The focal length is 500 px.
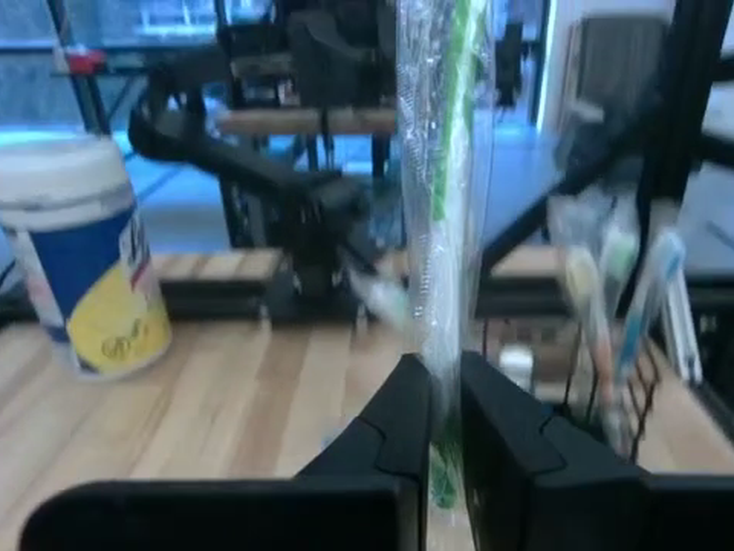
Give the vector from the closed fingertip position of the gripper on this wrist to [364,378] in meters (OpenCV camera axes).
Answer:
(-0.019, 0.079, 0.367)

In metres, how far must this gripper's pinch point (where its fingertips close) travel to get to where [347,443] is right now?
0.047

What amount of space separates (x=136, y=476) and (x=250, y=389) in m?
0.118

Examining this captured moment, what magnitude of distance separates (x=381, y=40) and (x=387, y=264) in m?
0.373

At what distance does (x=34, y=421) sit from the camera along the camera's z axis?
44.6 centimetres

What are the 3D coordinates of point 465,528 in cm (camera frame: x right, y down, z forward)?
(6.7, 17.2, 32.8)

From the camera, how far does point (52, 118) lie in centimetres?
471.5

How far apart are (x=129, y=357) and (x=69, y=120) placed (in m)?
5.126

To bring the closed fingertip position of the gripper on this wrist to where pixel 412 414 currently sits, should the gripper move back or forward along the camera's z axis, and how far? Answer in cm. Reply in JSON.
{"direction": "back", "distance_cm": 3.4}

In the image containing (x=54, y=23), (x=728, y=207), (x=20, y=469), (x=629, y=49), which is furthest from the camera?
(x=54, y=23)

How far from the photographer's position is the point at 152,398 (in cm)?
46.7

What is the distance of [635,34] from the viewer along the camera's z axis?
2.560 meters

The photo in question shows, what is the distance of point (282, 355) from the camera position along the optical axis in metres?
0.516

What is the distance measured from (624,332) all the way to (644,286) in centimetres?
3.8

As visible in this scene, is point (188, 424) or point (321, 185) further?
point (321, 185)

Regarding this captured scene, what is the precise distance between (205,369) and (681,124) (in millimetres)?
512

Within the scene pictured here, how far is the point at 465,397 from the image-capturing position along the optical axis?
85mm

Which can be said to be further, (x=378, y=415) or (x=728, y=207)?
(x=728, y=207)

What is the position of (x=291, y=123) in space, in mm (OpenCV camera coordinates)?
(-258, -524, 1729)

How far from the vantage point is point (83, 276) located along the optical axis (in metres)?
0.434

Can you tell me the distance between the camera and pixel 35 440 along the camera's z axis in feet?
1.402

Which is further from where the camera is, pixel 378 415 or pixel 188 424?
pixel 188 424

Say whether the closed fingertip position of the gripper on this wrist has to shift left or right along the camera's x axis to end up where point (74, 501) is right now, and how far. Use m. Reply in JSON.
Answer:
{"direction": "left", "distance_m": 0.037}

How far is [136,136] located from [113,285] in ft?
0.774

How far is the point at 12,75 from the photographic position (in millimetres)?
4606

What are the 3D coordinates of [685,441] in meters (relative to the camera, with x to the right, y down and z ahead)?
(0.258, 0.135, 0.381)

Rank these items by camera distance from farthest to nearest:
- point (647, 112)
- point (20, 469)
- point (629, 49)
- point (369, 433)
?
point (629, 49) > point (647, 112) > point (20, 469) > point (369, 433)
